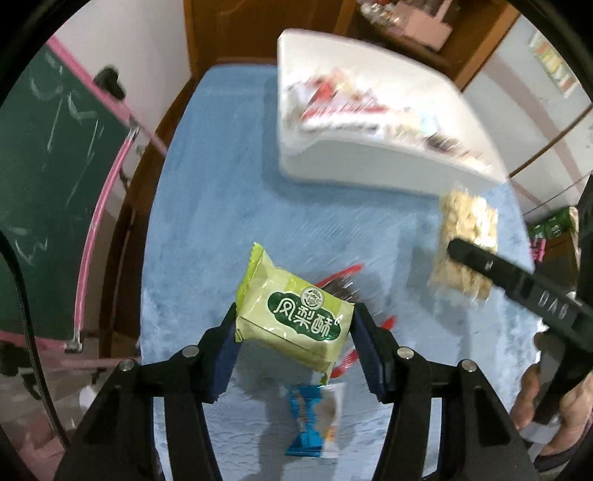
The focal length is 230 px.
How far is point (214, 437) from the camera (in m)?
0.151
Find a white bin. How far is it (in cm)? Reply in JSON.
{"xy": [332, 156], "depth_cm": 19.2}
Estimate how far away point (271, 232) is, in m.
0.216
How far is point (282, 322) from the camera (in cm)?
10.1
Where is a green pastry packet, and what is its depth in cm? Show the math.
Pixel: (282, 311)
Opposite edges: (238, 288), (347, 335)
Span in the image = sqrt((347 - 238)^2 + (335 - 288)^2) = 119 px
Physical span: about 5.7 cm
Depth = focal length * physical span / span in the image = 230 * 5.7 / 119 = 11.0 cm
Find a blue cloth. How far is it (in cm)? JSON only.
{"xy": [223, 194], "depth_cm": 22.0}
